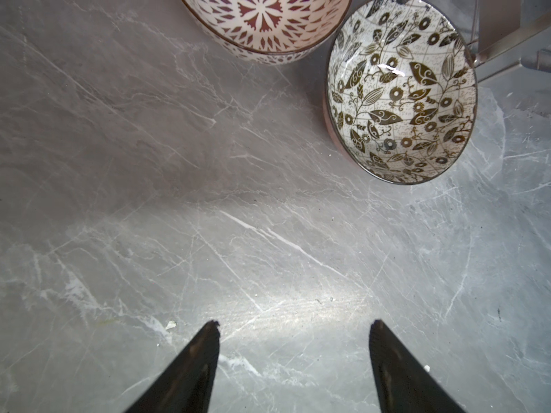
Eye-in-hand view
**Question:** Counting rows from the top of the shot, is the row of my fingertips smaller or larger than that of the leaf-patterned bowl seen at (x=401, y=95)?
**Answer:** larger

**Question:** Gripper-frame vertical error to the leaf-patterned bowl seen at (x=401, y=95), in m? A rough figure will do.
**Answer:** 0.08m up

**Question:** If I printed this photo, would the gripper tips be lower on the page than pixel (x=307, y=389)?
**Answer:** no

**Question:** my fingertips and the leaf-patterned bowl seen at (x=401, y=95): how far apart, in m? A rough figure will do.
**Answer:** 0.20m

